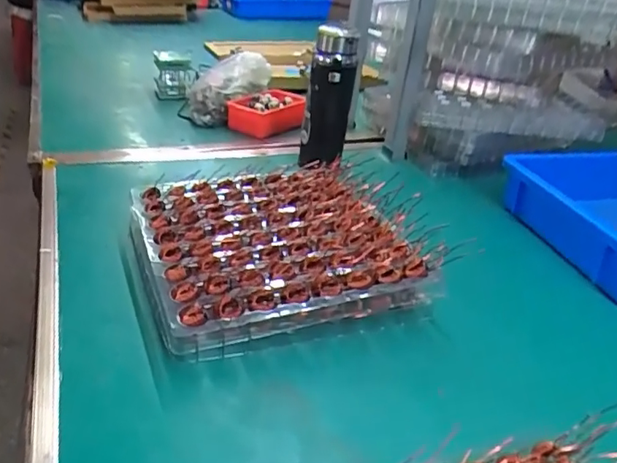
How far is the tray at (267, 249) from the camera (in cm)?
63.9
